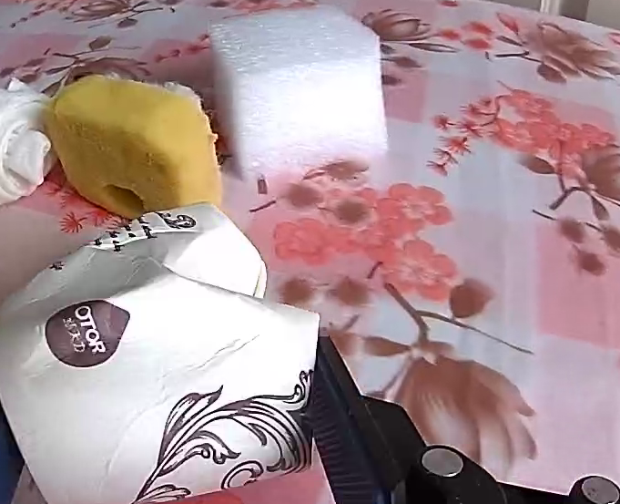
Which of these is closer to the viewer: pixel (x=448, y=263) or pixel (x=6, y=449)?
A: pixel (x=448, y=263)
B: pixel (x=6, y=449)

B

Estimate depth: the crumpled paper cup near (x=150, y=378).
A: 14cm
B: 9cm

B

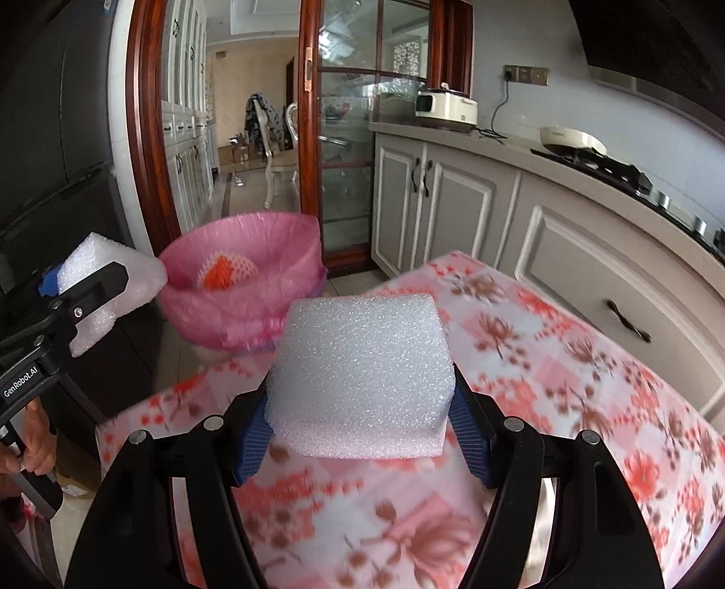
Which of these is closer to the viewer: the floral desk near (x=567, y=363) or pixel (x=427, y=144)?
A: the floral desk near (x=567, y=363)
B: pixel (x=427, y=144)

A

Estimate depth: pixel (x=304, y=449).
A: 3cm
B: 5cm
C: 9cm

C

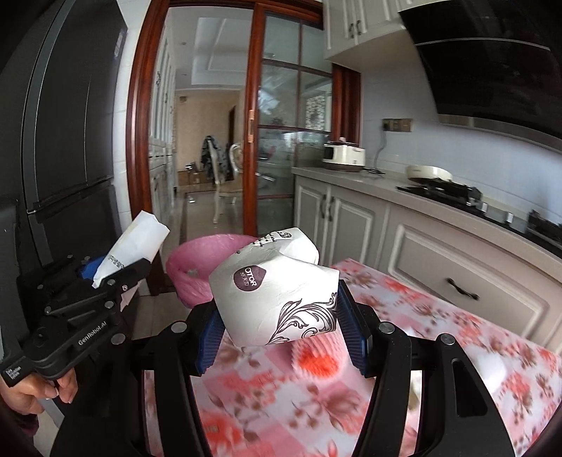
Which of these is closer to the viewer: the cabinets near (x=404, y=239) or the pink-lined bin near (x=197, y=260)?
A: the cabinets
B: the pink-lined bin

B

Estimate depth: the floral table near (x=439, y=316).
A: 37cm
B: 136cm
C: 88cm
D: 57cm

A

